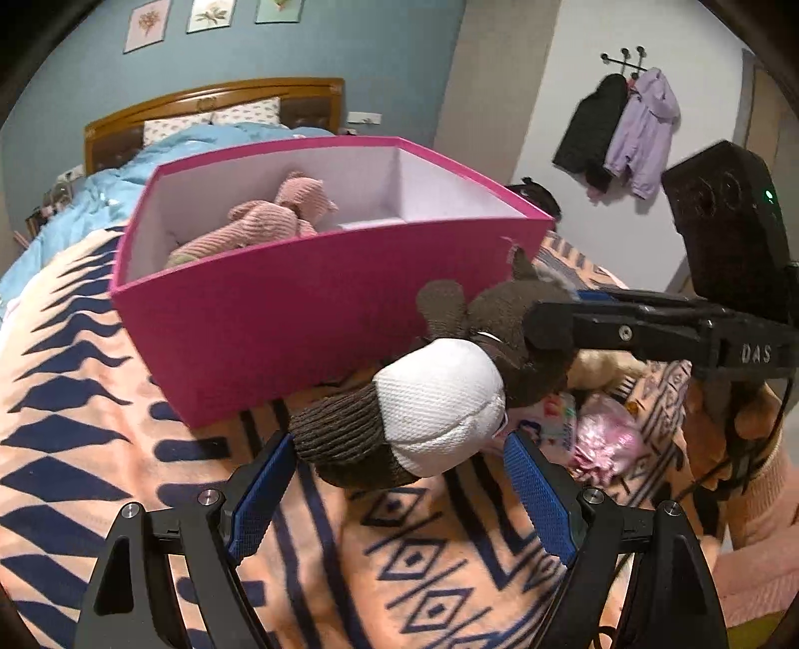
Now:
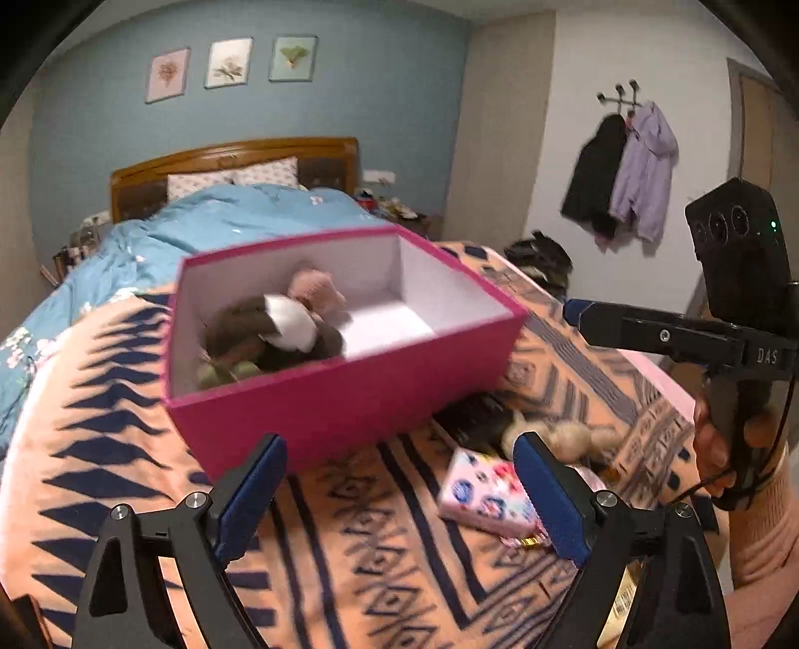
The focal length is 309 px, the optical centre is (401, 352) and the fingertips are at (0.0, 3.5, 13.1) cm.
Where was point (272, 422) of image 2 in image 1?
[250, 321]
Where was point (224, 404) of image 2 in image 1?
[185, 285]
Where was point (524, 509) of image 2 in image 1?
[562, 435]
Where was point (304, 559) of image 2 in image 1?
[296, 511]
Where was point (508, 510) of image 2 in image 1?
[545, 436]
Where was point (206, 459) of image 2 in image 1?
[168, 382]
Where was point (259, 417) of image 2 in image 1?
[233, 311]
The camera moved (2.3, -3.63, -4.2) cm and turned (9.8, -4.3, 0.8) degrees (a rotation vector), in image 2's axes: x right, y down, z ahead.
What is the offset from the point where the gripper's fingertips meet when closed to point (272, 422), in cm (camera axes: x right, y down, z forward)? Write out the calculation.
Same point in image 1: (250, 321)
Lens distortion: too large to triangulate
Estimated depth ≈ 17.6 cm
Right of the camera ≈ -8.0 cm
Down from the camera ≈ 4.3 cm
From the fingertips = (right, down, depth) − fingertips = (-8.0, 4.3, 17.6) − (0.0, 3.5, 13.1) = (-8.0, 0.8, 4.5) cm
Between the fingers? no
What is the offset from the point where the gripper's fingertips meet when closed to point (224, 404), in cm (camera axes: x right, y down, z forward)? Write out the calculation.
Same point in image 1: (185, 285)
Lens distortion: too large to triangulate
Estimated depth ≈ 14.9 cm
Right of the camera ≈ -9.8 cm
Down from the camera ≈ 2.9 cm
From the fingertips = (right, down, depth) − fingertips = (-9.8, 2.9, 14.9) − (0.0, 3.5, 13.1) = (-9.8, -0.6, 1.8) cm
Between the fingers? no
